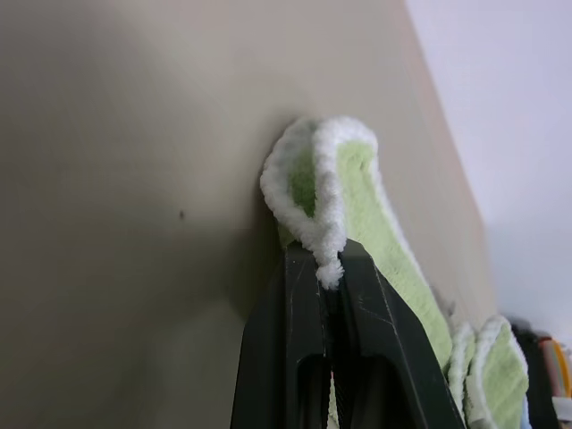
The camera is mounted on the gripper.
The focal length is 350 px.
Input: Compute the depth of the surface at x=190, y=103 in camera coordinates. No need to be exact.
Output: 9 centimeters
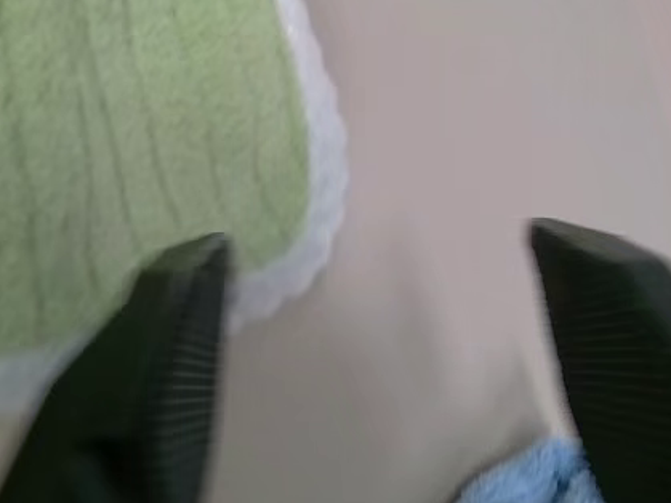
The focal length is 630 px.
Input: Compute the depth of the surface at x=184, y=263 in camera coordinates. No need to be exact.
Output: 8 centimeters
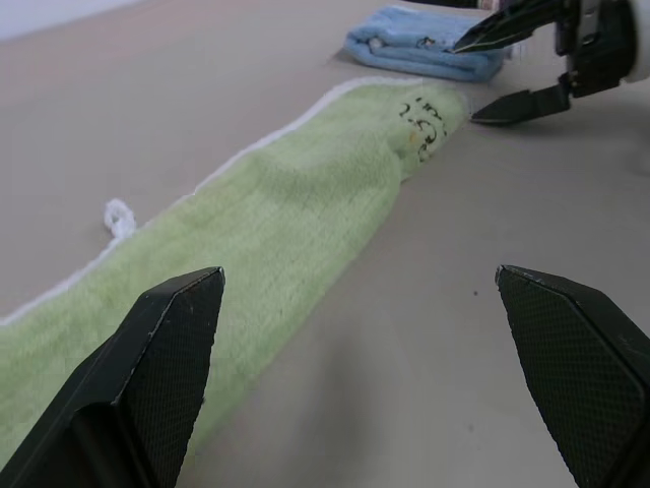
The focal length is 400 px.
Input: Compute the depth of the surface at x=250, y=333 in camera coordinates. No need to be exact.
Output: 17 centimeters
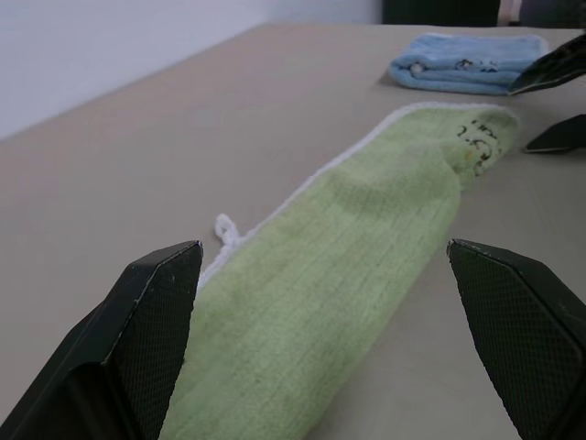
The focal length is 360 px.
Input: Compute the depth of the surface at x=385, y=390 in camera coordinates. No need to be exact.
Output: 16 centimeters
